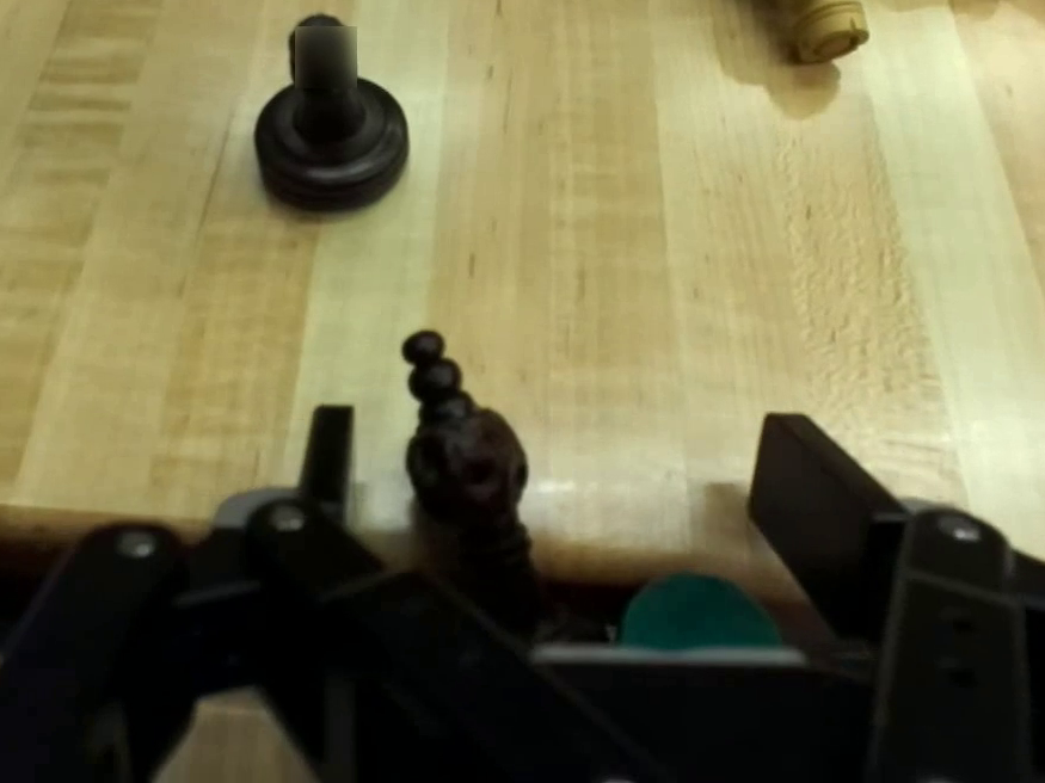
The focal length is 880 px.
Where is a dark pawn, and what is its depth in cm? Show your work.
Pixel: (331, 152)
Endpoints: (272, 96), (409, 149)
Size in the image = √((409 − 272)² + (149 − 96)²) = 147 px
Real size ≈ 3.5 cm
Distance from the camera = focal length × real size / size in the image = 880 × 3.5 / 147 = 21.0 cm
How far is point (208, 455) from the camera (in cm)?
17.9
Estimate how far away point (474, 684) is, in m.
0.081
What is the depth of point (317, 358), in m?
0.189
